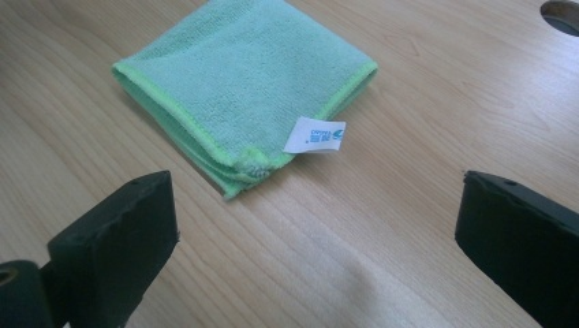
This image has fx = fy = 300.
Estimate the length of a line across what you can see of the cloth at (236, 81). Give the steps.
Physical size ≈ 12.1 cm
Edges: (172, 140), (307, 16)
Apparent size = √((307 − 172)² + (140 − 16)²) = 183 px
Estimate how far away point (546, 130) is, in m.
0.196
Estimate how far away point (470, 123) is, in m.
0.196
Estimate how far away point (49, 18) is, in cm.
23.5
